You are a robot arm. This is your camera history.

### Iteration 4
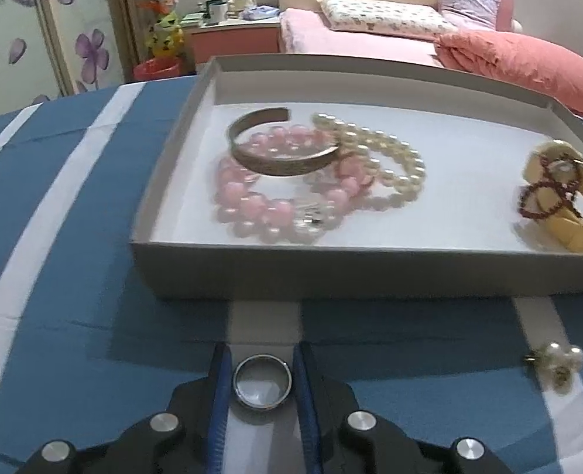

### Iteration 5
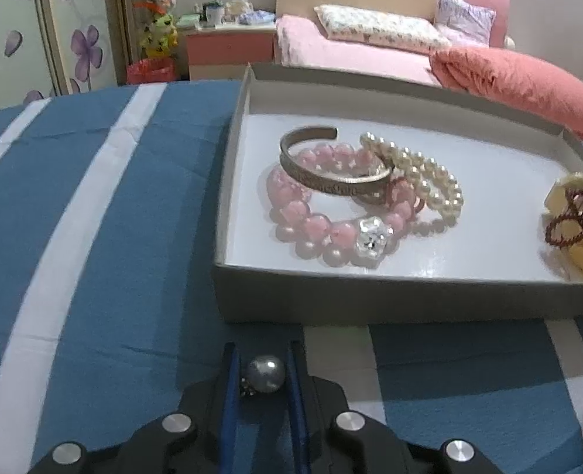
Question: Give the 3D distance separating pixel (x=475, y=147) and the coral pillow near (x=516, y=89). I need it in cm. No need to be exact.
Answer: 96 centimeters

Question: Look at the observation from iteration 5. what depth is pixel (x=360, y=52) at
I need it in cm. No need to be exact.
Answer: 139 centimeters

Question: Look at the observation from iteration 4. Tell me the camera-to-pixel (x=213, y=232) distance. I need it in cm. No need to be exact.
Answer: 17 centimeters

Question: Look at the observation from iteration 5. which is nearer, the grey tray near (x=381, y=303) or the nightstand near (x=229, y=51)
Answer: The grey tray

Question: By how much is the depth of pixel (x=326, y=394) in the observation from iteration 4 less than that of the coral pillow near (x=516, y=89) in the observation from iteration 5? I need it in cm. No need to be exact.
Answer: 84 centimeters

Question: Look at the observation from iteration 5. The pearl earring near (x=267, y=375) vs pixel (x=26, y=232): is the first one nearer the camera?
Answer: Yes

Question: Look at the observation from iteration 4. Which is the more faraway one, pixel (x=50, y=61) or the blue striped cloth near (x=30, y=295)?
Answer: Pixel (x=50, y=61)

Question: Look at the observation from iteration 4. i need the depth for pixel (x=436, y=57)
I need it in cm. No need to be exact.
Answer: 131 centimeters

